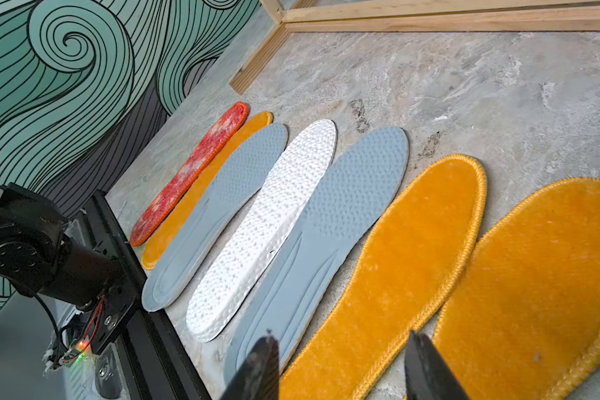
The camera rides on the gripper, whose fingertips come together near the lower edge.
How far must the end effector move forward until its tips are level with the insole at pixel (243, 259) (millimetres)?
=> About 203 millimetres.
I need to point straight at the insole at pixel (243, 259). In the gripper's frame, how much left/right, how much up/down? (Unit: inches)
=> 3.6 inches to the left; 4.8 inches down.
